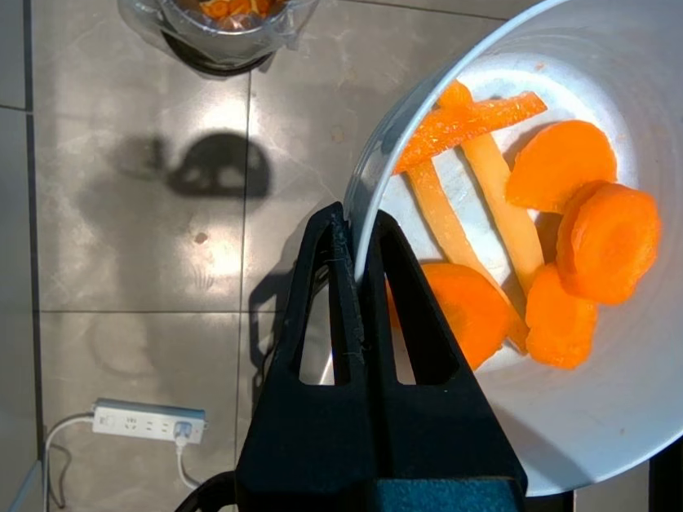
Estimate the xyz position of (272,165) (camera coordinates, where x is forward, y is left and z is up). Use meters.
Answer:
(0.984, 0.130, 0.170)

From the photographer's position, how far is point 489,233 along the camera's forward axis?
14.6cm

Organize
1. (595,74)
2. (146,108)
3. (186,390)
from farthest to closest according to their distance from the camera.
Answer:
1. (186,390)
2. (146,108)
3. (595,74)

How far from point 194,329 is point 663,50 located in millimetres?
984

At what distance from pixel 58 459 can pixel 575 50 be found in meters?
1.158

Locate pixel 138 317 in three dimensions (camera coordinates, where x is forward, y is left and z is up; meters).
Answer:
(0.983, 0.385, -0.117)

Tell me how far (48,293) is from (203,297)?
0.915ft

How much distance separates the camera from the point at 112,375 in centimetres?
99.4

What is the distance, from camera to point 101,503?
1048mm

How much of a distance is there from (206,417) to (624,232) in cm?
104.1

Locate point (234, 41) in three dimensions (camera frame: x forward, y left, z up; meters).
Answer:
(0.667, 0.137, 0.276)

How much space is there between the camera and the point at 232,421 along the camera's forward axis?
3.531ft

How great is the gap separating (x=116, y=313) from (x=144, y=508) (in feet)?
1.403

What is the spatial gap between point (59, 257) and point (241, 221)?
1.100ft

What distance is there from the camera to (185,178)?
0.948 m

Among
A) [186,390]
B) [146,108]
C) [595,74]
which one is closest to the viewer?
[595,74]

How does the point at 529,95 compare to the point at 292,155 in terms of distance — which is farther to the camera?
the point at 292,155

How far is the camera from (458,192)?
0.142 m

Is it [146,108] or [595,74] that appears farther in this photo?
[146,108]

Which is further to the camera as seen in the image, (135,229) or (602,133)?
(135,229)

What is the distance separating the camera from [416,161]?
129mm

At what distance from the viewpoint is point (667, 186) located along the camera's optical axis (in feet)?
0.470

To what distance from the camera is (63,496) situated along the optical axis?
1.025 metres
